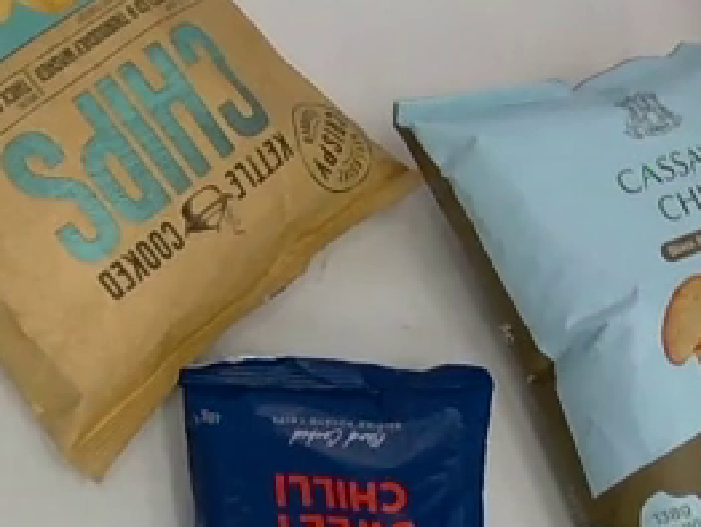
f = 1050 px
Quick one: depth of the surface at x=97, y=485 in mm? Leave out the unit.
403
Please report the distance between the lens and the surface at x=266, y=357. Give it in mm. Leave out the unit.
422
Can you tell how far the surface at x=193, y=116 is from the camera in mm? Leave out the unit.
431
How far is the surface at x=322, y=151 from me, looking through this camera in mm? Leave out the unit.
467
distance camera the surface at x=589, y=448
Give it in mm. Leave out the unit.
440
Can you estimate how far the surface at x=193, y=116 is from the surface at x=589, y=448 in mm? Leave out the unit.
214
